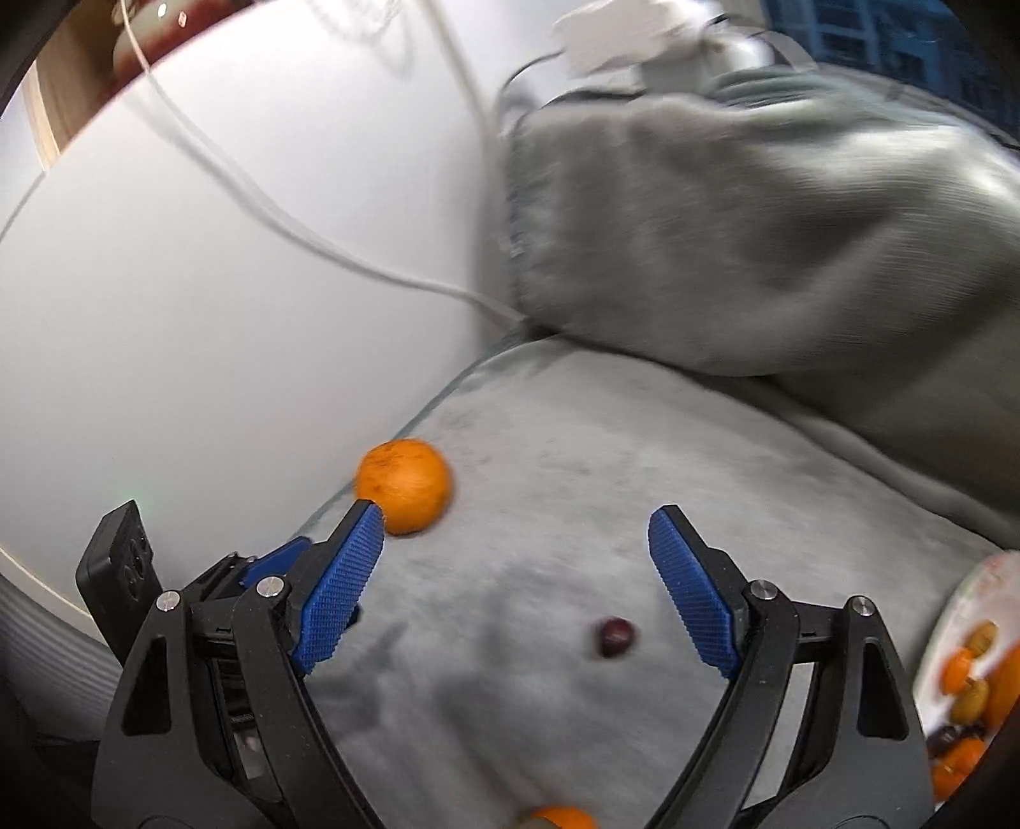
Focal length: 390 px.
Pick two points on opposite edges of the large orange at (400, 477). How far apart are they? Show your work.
Actual size ≈ 6.7 cm
Edge pixels: (374, 448), (437, 519)
Size in pixels = √((437 − 374)² + (519 − 448)²) = 95 px
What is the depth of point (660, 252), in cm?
22.5
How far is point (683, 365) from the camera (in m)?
0.268
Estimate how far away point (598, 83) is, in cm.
22.9
